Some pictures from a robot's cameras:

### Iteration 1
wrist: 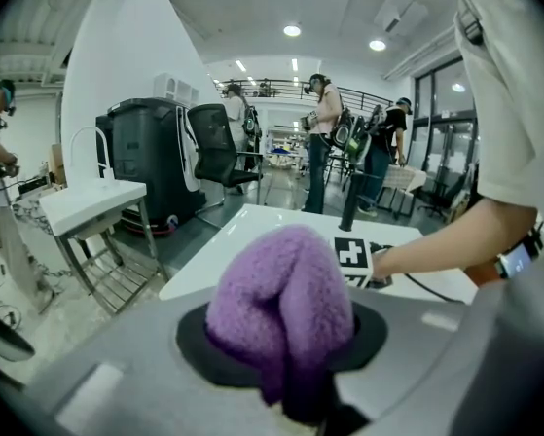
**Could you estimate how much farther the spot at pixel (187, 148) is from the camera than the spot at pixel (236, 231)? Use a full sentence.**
The difference in camera distance, the spot at pixel (187, 148) minus the spot at pixel (236, 231), is 27.6 inches.

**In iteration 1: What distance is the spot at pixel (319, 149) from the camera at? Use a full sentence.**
The z-distance from the camera to the spot at pixel (319, 149) is 50.7 inches.


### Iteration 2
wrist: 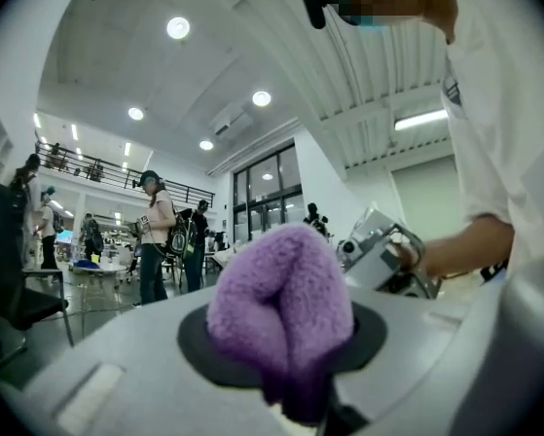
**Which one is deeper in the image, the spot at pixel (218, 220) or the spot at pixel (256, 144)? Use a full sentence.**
Of the spot at pixel (256, 144) and the spot at pixel (218, 220), the more distant from the viewpoint is the spot at pixel (218, 220).

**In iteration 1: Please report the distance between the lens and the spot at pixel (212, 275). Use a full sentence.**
The z-distance from the camera to the spot at pixel (212, 275) is 9.6 inches.

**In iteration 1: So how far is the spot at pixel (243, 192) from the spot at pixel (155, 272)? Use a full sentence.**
A string stretched from the spot at pixel (243, 192) to the spot at pixel (155, 272) would measure 64.5 inches.

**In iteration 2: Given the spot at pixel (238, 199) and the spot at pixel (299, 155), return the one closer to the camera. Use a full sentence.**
For the spot at pixel (238, 199) versus the spot at pixel (299, 155), closer to the camera is the spot at pixel (299, 155).

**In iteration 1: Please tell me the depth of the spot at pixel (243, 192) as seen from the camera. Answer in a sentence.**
The distance between the camera and the spot at pixel (243, 192) comes out to 86.4 inches.

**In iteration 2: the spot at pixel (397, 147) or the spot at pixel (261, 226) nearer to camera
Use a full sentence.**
Comparing the spot at pixel (397, 147) and the spot at pixel (261, 226), the smaller distance from the camera belongs to the spot at pixel (397, 147).

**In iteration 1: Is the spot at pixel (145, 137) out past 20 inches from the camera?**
yes

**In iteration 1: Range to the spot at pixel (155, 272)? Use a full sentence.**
From where the picture was taken, the spot at pixel (155, 272) is about 30.2 inches away.

